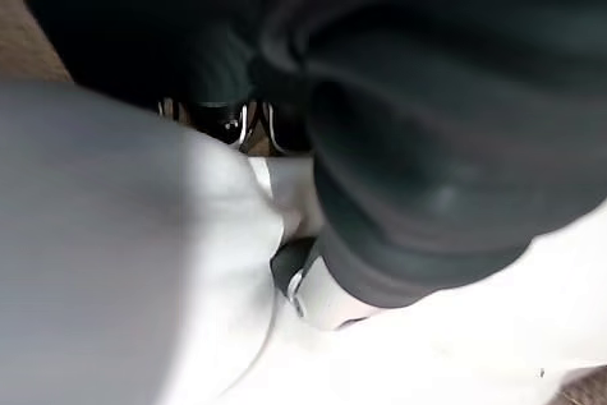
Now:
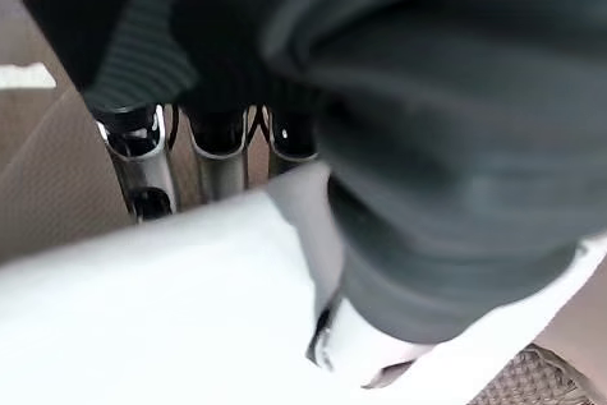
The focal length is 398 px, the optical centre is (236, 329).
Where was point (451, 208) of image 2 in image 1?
on the gripper
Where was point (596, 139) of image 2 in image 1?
on the gripper
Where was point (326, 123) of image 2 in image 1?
on the gripper
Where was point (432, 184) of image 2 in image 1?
on the gripper
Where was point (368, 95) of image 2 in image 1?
on the gripper
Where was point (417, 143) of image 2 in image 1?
on the gripper
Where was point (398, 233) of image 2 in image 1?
on the gripper
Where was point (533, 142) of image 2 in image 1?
on the gripper
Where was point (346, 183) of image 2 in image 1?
on the gripper
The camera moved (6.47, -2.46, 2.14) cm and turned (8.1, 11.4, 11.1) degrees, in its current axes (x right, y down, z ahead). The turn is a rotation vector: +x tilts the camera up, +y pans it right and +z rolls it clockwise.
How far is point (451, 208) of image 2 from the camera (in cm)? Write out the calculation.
Match in image 1: it moves with the camera, so can't triangulate
Depth by eye ≈ 7.4 cm
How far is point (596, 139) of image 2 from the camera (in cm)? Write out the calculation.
Match in image 1: it moves with the camera, so can't triangulate
Depth by eye ≈ 6.2 cm
